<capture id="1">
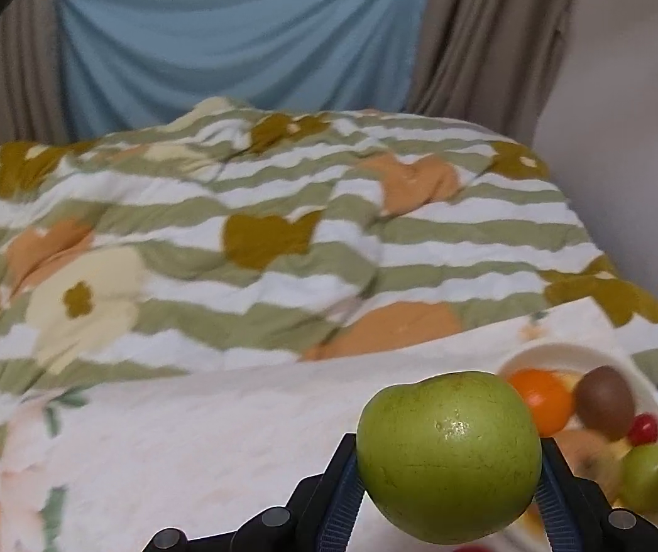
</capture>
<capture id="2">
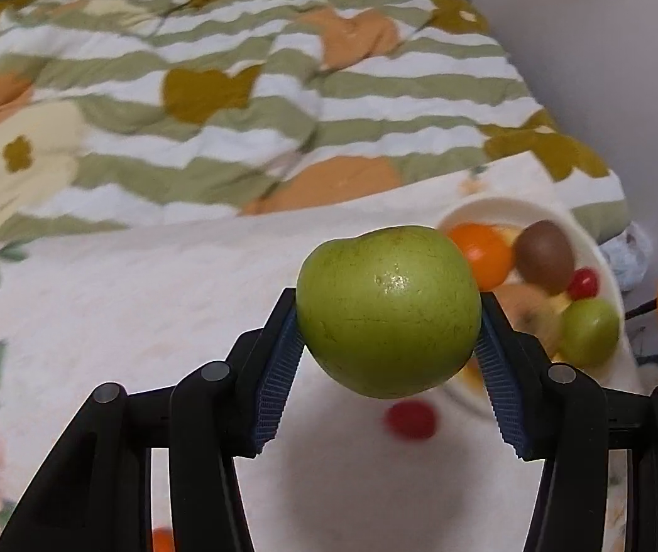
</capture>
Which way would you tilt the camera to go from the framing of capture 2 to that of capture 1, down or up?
up
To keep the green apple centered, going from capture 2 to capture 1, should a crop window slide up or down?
down
